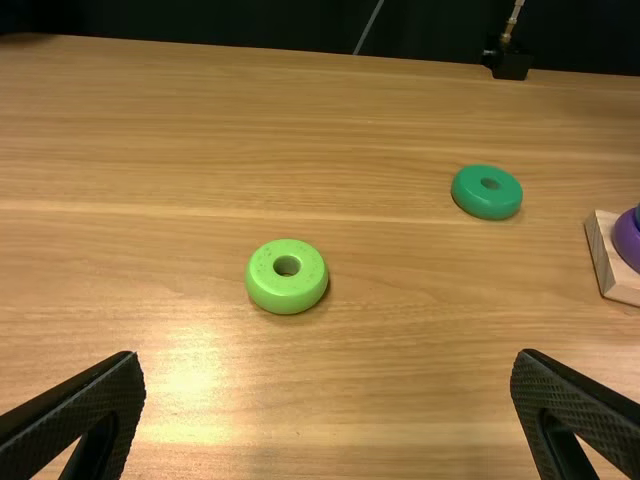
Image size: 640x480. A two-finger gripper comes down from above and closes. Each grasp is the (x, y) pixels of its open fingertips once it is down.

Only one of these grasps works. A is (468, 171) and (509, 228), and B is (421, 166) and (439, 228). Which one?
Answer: A

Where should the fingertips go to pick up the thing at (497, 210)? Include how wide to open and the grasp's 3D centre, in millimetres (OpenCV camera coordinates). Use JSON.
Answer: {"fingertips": [[439, 180], [529, 215]], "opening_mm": 79, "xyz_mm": [137, -35, 335]}

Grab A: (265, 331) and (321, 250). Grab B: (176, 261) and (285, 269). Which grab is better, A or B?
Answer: A

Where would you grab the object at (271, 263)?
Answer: [[230, 283], [342, 284]]

